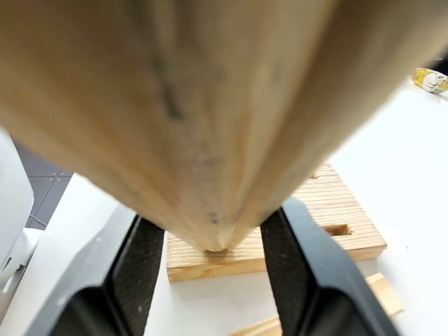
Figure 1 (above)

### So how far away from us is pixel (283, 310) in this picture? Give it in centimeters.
7.0 centimeters.

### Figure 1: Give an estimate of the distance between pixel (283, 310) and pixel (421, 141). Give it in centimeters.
51.2 centimeters.

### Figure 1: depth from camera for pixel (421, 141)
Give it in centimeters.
40.7 centimeters.

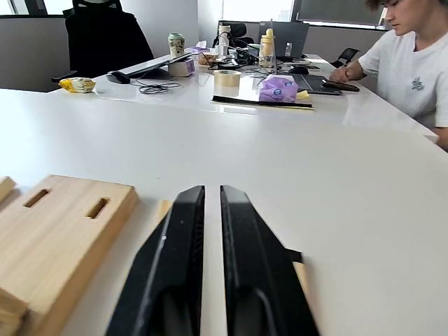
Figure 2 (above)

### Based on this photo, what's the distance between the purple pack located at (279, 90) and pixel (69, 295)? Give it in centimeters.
69.2 centimeters.

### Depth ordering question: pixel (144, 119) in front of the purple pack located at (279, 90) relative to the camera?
Yes.

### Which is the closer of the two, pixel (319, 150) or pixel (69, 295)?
Pixel (69, 295).

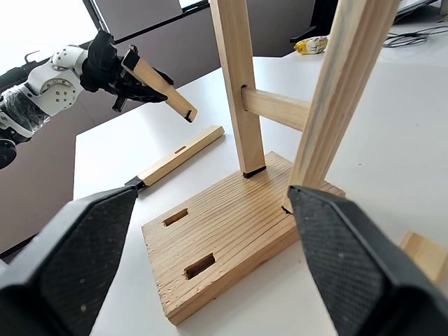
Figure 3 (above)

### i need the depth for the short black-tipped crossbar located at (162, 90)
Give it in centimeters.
31.6 centimeters.

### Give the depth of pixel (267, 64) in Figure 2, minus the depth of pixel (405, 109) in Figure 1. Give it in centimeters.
70.7 centimeters.

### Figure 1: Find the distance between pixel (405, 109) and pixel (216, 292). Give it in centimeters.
59.2 centimeters.

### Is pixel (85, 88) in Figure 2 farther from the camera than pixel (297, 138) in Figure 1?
Yes.

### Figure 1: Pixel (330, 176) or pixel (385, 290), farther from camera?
Pixel (330, 176).

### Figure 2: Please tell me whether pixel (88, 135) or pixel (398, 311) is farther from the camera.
Pixel (88, 135).

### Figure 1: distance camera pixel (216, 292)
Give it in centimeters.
20.8 centimeters.

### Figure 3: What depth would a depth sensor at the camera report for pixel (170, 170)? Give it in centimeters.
42.0 centimeters.

